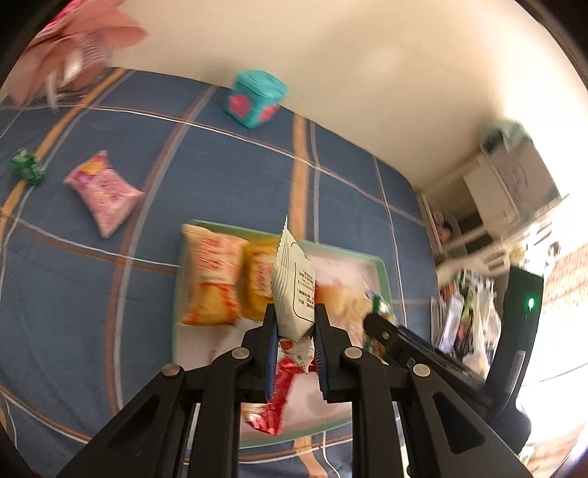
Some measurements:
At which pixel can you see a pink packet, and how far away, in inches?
(103,191), 6.5 inches
